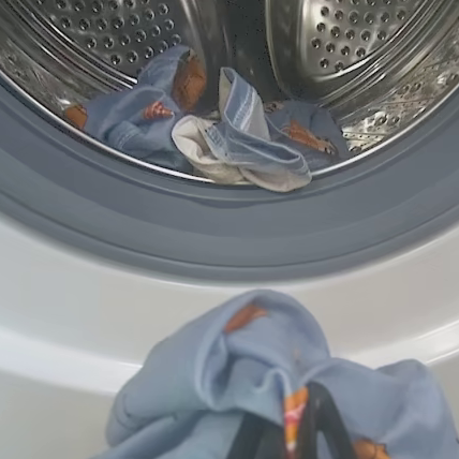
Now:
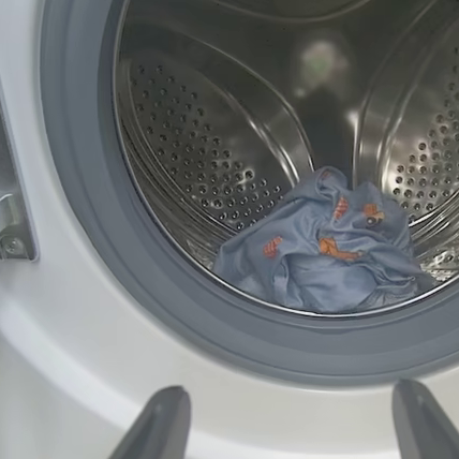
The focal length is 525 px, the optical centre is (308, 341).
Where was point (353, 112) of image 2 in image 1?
out of view
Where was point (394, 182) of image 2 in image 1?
[318, 15]
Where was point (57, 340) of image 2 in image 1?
out of view
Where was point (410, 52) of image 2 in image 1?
out of view
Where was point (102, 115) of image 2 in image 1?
out of view
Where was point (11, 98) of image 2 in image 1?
out of view
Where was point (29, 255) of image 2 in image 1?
out of view
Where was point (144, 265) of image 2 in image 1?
out of view
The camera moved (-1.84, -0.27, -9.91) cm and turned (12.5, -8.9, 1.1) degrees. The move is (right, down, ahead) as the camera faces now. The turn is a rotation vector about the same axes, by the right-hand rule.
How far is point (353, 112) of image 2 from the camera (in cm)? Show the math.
Match in image 1: out of view, so can't triangulate
Depth ≈ 59.2 cm
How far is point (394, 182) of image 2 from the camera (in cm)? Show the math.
Match in image 1: (318, 15)
Lens distortion: too large to triangulate
Depth ≈ 61.1 cm
